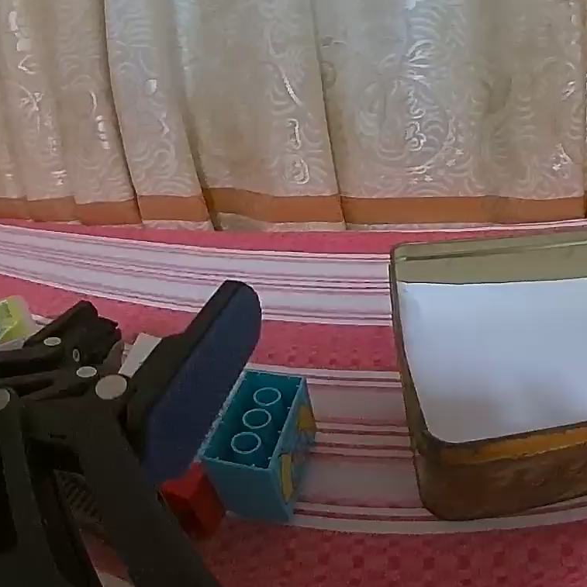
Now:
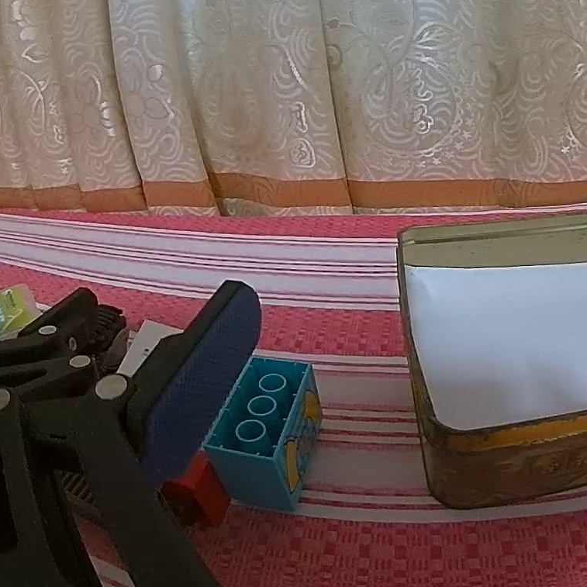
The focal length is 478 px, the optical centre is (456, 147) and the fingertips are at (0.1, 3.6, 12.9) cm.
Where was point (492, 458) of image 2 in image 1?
[482, 471]
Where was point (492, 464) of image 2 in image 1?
[483, 477]
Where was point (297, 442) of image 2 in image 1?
[291, 454]
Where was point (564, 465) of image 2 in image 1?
[554, 478]
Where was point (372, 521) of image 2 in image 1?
[365, 532]
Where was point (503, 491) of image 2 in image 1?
[494, 503]
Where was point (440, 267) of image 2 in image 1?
[432, 283]
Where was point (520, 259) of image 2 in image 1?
[511, 275]
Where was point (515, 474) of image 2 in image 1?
[505, 486]
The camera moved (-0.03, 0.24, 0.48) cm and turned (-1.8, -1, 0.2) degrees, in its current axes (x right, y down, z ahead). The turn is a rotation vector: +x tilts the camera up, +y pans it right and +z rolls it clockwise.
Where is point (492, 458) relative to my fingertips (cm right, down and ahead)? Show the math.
Match in image 1: (482, 471)
Lens distortion: too large to triangulate
Depth ≈ 15.2 cm
Right of the camera ≈ 1.4 cm
Down from the camera ≈ 11.7 cm
Offset = (right, down, depth) - fingertips = (1.4, 11.7, 15.2) - (0.1, 3.6, 12.9) = (1.3, 8.1, 2.3) cm
Between the fingers? no
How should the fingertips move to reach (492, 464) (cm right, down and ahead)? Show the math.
Match in image 1: (483, 477)
Lens distortion: too large to triangulate
Depth ≈ 15.3 cm
Right of the camera ≈ 1.4 cm
Down from the camera ≈ 12.1 cm
Offset = (right, down, depth) - fingertips = (1.4, 12.1, 15.3) - (0.1, 3.6, 12.9) = (1.3, 8.5, 2.4) cm
Between the fingers? no
